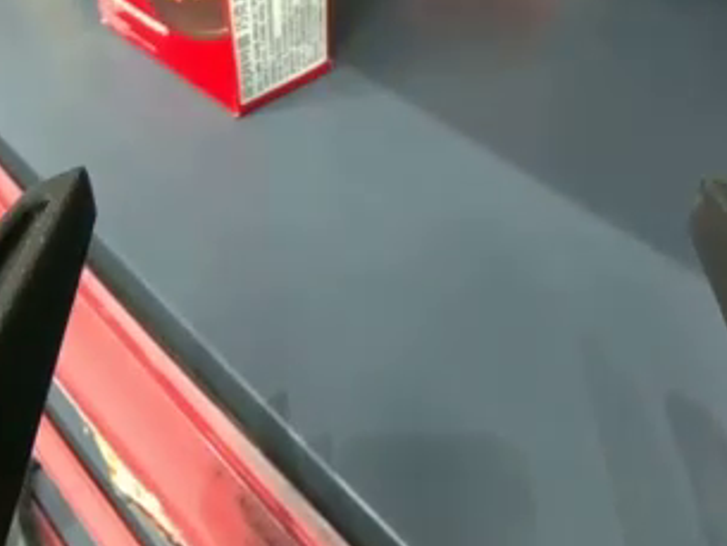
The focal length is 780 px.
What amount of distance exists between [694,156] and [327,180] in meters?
0.13

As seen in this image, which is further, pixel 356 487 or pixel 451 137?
pixel 451 137

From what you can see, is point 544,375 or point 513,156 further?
point 513,156

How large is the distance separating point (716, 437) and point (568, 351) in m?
0.04

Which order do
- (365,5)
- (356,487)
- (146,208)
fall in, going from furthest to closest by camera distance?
(365,5), (146,208), (356,487)

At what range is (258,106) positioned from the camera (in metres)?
0.31

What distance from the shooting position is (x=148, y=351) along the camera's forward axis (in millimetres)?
233

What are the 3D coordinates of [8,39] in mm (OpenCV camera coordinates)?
(-163, -107, 347)

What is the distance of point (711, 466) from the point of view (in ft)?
0.65

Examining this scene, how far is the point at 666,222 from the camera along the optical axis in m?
0.26

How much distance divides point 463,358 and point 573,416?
0.110 feet

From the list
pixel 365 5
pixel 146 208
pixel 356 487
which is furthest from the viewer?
pixel 365 5

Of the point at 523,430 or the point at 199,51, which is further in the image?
the point at 199,51

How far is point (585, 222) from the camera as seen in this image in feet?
0.86

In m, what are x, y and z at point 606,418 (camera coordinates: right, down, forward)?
(0.065, 0.038, 0.210)

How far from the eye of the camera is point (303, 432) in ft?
0.69

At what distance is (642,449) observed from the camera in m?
0.20

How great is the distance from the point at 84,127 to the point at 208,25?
65mm

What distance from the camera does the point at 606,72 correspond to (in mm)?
321

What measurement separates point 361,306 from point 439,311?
0.078 ft

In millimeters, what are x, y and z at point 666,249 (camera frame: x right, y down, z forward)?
(97, -8, 251)

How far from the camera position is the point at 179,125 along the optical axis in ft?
0.99

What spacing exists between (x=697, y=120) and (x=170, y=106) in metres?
0.21
